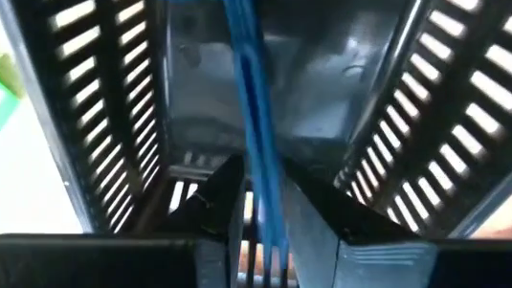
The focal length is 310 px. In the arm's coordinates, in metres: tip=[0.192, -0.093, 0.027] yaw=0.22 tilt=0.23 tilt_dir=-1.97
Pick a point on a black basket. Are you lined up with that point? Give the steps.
Black basket: pixel (97, 91)
Spot straight below the gripper: (262, 165)
Gap right in the image ≈ -0.047 m
Gap up in the image ≈ 0.035 m
Image right, in the arm's axes = (cos(yaw), sin(yaw)) = (cos(0.22), sin(0.22)) = (0.976, 0.218)
Image up, in the arm's axes = (-sin(yaw), cos(yaw)) = (-0.218, 0.976)
Move = gap right × image right + gap up × image up = -0.047 × (0.976, 0.218) + 0.035 × (-0.218, 0.976) = (-0.054, 0.024) m
New position = tip + move = (0.192, -0.093) + (-0.054, 0.024) = (0.138, -0.069) m
Length of the move = √((-0.054)² + 0.024²) = 0.059 m
Lined up (within 0.02 m)? 0.059 ≥ 0.02, so no
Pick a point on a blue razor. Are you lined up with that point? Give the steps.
Blue razor: pixel (245, 91)
Spot straight below the gripper: (262, 165)
Gap right in the image ≈ -0.007 m
Gap up in the image ≈ 0.027 m
Image right, in the arm's axes = (cos(yaw), sin(yaw)) = (cos(0.22), sin(0.22)) = (0.976, 0.218)
Image up, in the arm's axes = (-sin(yaw), cos(yaw)) = (-0.218, 0.976)
Move = gap right × image right + gap up × image up = -0.007 × (0.976, 0.218) + 0.027 × (-0.218, 0.976) = (-0.013, 0.025) m
New position = tip + move = (0.192, -0.093) + (-0.013, 0.025) = (0.179, -0.068) m
Length of the move = √((-0.013)² + 0.025²) = 0.028 m
Lined up (within 0.02 m)? 0.028 ≥ 0.02, so no
